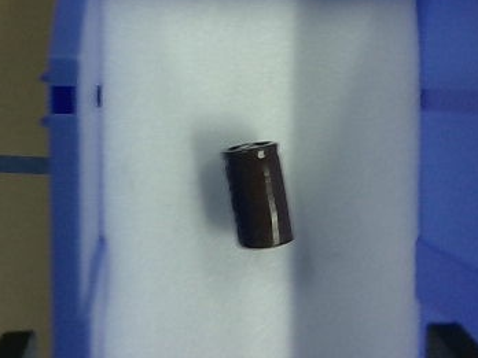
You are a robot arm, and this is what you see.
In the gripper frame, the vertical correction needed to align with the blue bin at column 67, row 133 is 1.6 inches up.
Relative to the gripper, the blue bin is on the left.
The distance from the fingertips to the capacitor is 6.9 inches.
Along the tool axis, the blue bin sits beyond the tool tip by 3.5 inches.
